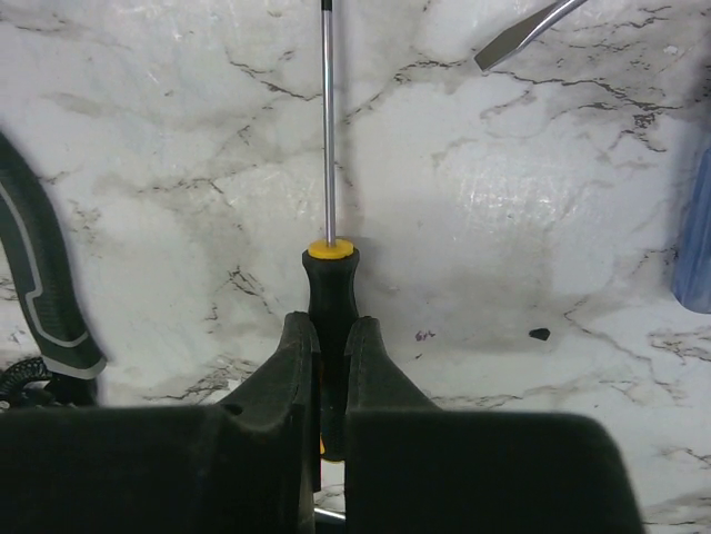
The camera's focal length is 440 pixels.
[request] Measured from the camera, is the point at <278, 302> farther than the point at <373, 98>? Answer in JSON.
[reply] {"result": true}
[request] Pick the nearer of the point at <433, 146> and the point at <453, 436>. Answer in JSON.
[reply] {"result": "point at <453, 436>"}
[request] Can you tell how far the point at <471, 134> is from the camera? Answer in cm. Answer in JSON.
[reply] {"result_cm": 13.0}
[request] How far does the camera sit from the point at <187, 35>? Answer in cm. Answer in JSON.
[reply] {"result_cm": 12.6}
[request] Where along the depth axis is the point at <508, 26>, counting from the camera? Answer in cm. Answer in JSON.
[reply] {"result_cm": 11.7}
